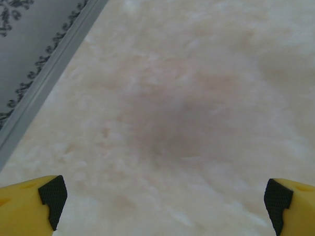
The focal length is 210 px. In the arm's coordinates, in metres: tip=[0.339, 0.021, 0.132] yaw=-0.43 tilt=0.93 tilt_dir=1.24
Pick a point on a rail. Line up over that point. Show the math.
Rail: at (47, 74)
Where the gripper would land: (181, 202)
Gap right in the picture ~ -0.200 m
Gap up in the picture ~ 0.179 m
Picture right, in the arm's axes = (cos(yaw), sin(yaw)) = (cos(-0.43), sin(-0.43)) = (0.909, -0.417)
Picture up, in the arm's axes = (-sin(yaw), cos(yaw)) = (0.417, 0.909)
Move = gap right * picture right + gap up * picture up = -0.200 * (0.909, -0.417) + 0.179 * (0.417, 0.909) = (-0.107, 0.246) m
New position = tip + move = (0.339, 0.021) + (-0.107, 0.246) = (0.232, 0.267) m
Length of the move = sqrt((-0.107)**2 + 0.246**2) = 0.268 m
Lined up before the move (within 0.02 m)? 0.268 >= 0.02, so no
